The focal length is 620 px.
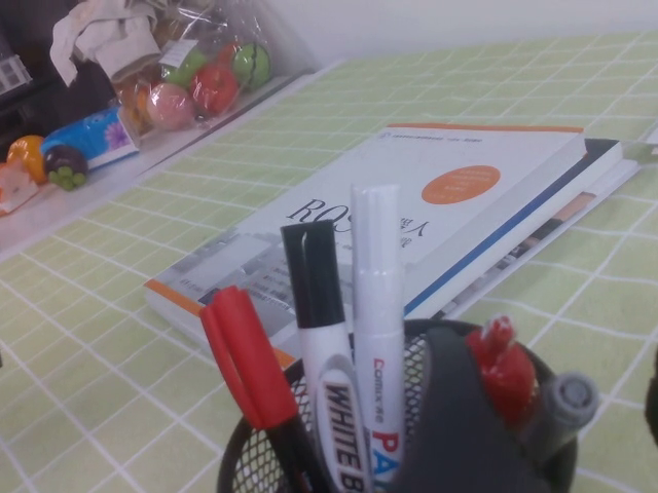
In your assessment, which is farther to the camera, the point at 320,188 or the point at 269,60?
the point at 269,60

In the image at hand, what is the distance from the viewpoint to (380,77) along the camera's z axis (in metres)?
0.863

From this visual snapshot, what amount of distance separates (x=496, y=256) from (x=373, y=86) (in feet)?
1.698

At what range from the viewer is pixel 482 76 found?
2.336 ft

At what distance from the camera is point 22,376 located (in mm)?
468

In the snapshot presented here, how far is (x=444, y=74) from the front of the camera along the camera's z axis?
2.520 ft

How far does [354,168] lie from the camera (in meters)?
0.500

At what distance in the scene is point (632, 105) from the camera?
51.1cm

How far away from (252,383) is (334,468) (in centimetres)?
3.6

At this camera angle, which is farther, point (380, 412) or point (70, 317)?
point (70, 317)

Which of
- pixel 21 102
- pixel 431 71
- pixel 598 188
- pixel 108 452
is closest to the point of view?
pixel 108 452

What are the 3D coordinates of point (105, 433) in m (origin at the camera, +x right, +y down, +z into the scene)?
(-0.128, 0.107, 0.372)

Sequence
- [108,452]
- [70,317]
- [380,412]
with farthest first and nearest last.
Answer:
[70,317] > [108,452] > [380,412]

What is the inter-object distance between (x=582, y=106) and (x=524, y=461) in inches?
21.13

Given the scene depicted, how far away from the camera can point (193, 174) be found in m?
0.773

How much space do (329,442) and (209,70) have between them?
0.957 metres

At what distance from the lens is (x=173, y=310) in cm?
41.6

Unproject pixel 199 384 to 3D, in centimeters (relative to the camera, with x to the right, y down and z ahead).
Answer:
(-7.4, 8.0, 38.0)

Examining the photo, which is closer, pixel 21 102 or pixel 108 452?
pixel 108 452

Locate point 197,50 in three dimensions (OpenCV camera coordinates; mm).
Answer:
(-209, -347, 1067)

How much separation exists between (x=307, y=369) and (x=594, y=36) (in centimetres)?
65.8

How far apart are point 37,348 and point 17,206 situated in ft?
1.785

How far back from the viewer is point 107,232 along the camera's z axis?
691 mm
